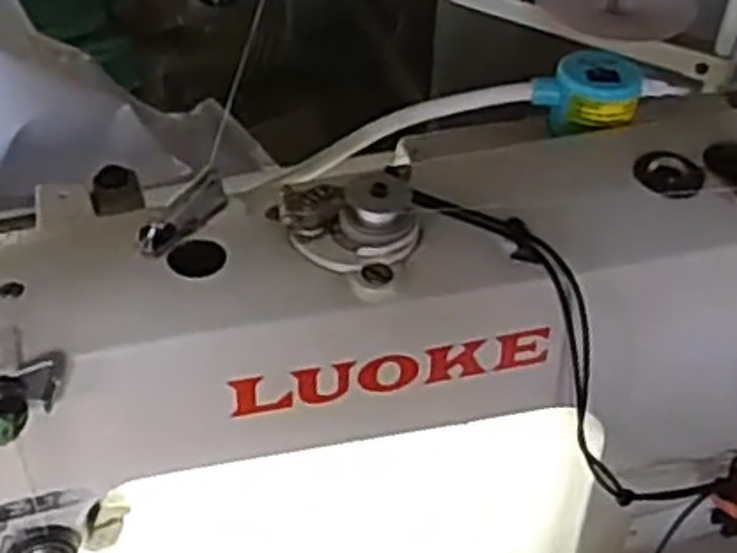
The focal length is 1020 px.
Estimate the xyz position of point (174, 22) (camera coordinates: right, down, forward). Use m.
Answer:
(-0.463, -0.609, 2.492)

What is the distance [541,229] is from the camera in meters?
0.404

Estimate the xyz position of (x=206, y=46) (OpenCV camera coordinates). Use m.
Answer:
(-0.358, -0.509, 2.303)

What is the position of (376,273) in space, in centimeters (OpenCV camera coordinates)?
(0.3, -0.1, 38.0)

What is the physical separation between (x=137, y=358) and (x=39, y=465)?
0.181 ft

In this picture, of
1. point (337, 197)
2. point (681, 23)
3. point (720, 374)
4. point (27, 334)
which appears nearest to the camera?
point (27, 334)

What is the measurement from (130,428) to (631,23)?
587 mm

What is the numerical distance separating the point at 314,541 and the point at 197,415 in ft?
0.689

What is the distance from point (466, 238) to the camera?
39.7 centimetres

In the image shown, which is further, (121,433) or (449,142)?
(449,142)

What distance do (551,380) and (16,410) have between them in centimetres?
20.5

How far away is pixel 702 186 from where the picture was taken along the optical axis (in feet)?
1.414

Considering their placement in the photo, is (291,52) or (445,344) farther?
(291,52)

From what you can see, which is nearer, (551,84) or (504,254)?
(504,254)

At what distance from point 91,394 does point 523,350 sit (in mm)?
164

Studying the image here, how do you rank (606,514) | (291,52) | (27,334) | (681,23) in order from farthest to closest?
(291,52) → (681,23) → (606,514) → (27,334)

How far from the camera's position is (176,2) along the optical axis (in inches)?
97.22

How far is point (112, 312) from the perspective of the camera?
0.359 metres

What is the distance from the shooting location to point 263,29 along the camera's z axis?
2.353 m

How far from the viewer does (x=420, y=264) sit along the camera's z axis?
0.386 m

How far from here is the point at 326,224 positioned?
0.393 meters

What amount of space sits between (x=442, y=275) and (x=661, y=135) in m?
0.149

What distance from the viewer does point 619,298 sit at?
0.407 meters
